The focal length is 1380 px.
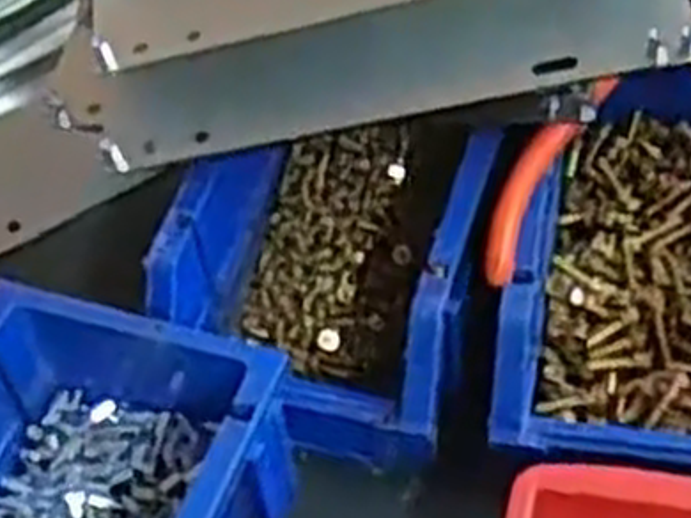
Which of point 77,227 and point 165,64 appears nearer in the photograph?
point 165,64

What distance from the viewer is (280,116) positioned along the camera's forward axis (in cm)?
44.5

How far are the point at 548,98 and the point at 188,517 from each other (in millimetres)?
179

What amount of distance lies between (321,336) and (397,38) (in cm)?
11.3

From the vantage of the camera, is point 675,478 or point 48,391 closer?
point 675,478

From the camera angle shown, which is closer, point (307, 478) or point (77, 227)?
point (307, 478)

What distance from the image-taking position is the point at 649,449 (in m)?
0.427

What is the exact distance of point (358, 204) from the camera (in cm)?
50.8

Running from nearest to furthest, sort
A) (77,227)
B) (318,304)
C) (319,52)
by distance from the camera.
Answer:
(319,52), (318,304), (77,227)

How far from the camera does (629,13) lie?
44.8 centimetres

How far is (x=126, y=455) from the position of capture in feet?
1.509

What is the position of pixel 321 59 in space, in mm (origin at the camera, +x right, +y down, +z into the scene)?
(-8, -64, 449)

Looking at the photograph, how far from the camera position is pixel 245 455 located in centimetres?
40.3

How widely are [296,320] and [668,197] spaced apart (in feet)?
0.472

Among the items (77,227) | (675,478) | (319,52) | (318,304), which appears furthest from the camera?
(77,227)

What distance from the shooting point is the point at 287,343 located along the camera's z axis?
500 mm

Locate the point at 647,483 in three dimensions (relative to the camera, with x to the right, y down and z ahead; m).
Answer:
(0.090, 0.066, 0.404)

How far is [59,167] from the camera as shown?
1.873 feet

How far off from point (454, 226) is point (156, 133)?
9.9cm

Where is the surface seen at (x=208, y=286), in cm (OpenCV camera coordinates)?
(-4.8, 1.0, 48.2)

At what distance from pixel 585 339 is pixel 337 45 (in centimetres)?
12.8

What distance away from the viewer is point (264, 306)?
507 millimetres

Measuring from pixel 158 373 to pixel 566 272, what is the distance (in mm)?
143
